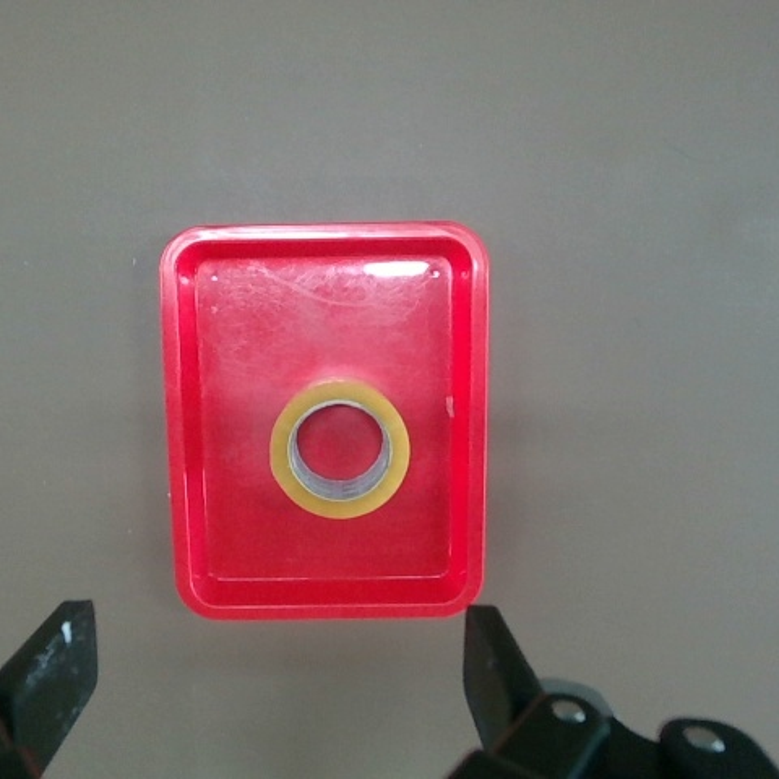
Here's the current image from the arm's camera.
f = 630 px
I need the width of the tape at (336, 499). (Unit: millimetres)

Close to 110 mm.

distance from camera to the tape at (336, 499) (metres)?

Close to 0.513 m.

